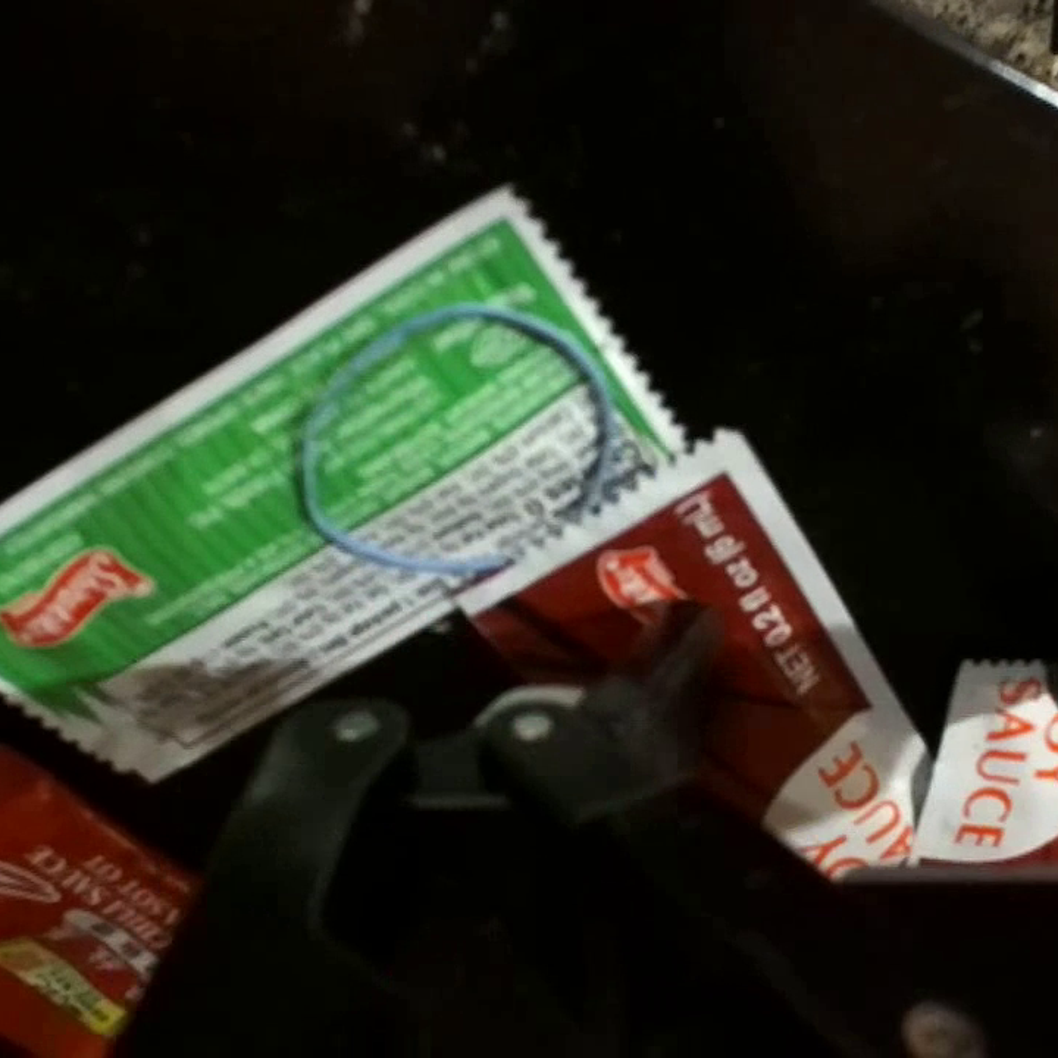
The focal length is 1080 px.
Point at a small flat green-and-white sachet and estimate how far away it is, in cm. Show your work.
Position in the image: (238, 515)
Endpoints: (5, 700), (602, 316)
Size in pixels = √((602 − 5)² + (700 − 316)²) = 710 px
Real size ≈ 9.5 cm
Depth = focal length × real size / size in pixels = 1080 × 9.5 / 710 = 14.5 cm
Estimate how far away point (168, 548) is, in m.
0.14
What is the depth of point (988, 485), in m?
0.15
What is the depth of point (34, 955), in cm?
16.4
